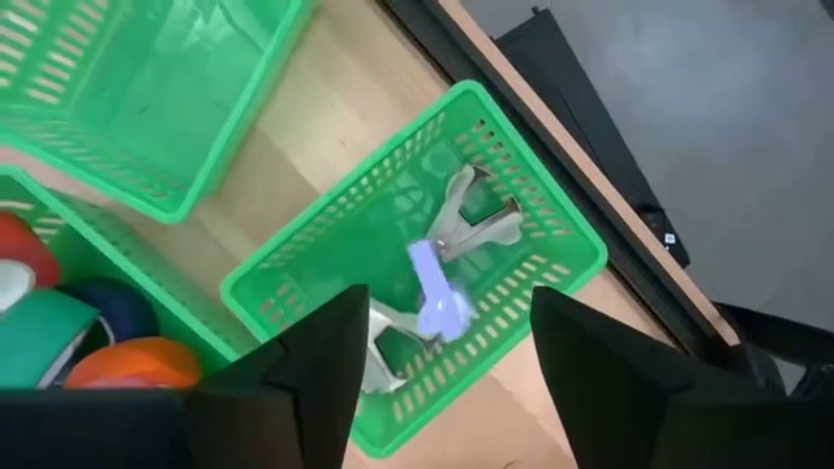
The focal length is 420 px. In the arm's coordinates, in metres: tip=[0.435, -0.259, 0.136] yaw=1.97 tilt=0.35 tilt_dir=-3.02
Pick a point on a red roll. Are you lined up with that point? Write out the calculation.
Red roll: at (24, 249)
Where the gripper would land: (412, 263)
Error right in the image ≈ -0.167 m
Error up in the image ≈ 0.011 m
Image right, in the arm's axes = (cos(yaw), sin(yaw)) = (cos(1.97), sin(1.97)) = (-0.389, 0.921)
Image up, in the arm's axes = (-sin(yaw), cos(yaw)) = (-0.921, -0.389)
Move = error right × image right + error up × image up = -0.167 × (-0.389, 0.921) + 0.011 × (-0.921, -0.389) = (0.055, -0.158) m
New position = tip + move = (0.435, -0.259) + (0.055, -0.158) = (0.490, -0.417) m
Length of the move = √(0.055² + (-0.158)²) = 0.167 m
Lined up (within 0.02 m)? 0.167 ≥ 0.02, so no
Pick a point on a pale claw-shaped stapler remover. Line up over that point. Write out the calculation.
Pale claw-shaped stapler remover: at (459, 236)
Where the gripper would land: (412, 263)
Error right in the image ≈ 0.029 m
Error up in the image ≈ 0.015 m
Image right, in the arm's axes = (cos(yaw), sin(yaw)) = (cos(1.97), sin(1.97)) = (-0.389, 0.921)
Image up, in the arm's axes = (-sin(yaw), cos(yaw)) = (-0.921, -0.389)
Move = error right × image right + error up × image up = 0.029 × (-0.389, 0.921) + 0.015 × (-0.921, -0.389) = (-0.025, 0.021) m
New position = tip + move = (0.435, -0.259) + (-0.025, 0.021) = (0.410, -0.238) m
Length of the move = √((-0.025)² + 0.021²) = 0.033 m
Lined up already (within 0.02 m)? 0.033 ≥ 0.02, so no
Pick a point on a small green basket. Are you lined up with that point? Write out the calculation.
Small green basket: at (336, 249)
Where the gripper would land: (412, 263)
Error right in the image ≈ -0.042 m
Error up in the image ≈ 0.007 m
Image right, in the arm's axes = (cos(yaw), sin(yaw)) = (cos(1.97), sin(1.97)) = (-0.389, 0.921)
Image up, in the arm's axes = (-sin(yaw), cos(yaw)) = (-0.921, -0.389)
Move = error right × image right + error up × image up = -0.042 × (-0.389, 0.921) + 0.007 × (-0.921, -0.389) = (0.010, -0.041) m
New position = tip + move = (0.435, -0.259) + (0.010, -0.041) = (0.445, -0.300) m
Length of the move = √(0.010² + (-0.041)²) = 0.042 m
Lined up (within 0.02 m)? 0.042 ≥ 0.02, so no
